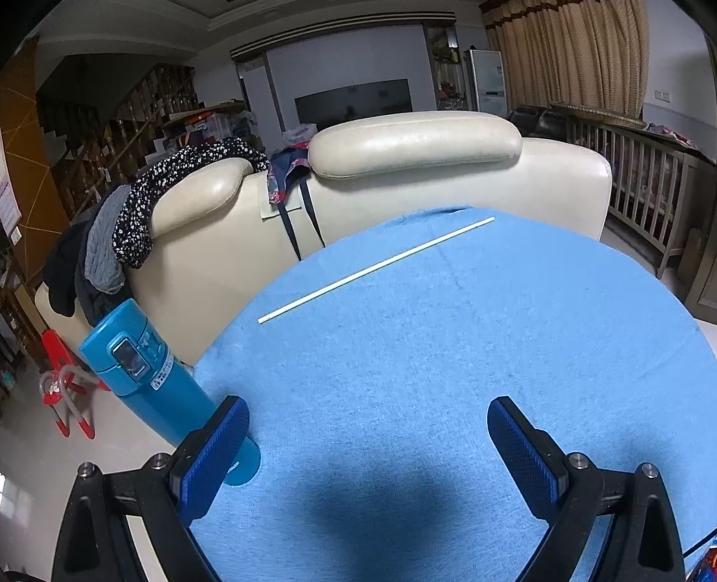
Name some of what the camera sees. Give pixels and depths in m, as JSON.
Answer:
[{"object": "blue tablecloth", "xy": [463, 346], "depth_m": 0.363}, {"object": "thin white stick", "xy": [375, 268], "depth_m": 0.551}, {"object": "blue bottle", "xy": [145, 375], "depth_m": 0.161}, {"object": "cream sofa", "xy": [414, 178], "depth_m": 0.662}]

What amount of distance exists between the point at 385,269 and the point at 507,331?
0.25 m

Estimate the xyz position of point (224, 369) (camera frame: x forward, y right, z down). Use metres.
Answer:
(0.411, -0.208, 0.117)

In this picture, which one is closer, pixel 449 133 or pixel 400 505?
pixel 400 505

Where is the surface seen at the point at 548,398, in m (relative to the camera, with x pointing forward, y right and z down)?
(0.271, 0.218, 0.119)

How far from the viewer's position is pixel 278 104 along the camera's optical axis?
3.73 metres

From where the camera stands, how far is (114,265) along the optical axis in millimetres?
634

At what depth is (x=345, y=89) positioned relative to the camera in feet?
11.87

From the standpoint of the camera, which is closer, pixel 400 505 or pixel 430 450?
pixel 400 505

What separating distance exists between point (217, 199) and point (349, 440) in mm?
655

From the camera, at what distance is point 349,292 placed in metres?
0.51

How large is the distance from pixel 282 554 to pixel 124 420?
4.743ft

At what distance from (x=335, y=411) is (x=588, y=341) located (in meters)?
0.35

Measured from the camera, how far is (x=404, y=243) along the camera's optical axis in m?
0.61

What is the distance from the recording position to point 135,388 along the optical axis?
157 millimetres

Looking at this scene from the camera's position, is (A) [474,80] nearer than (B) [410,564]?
No

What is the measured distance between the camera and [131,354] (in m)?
0.15

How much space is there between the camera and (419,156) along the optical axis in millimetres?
610
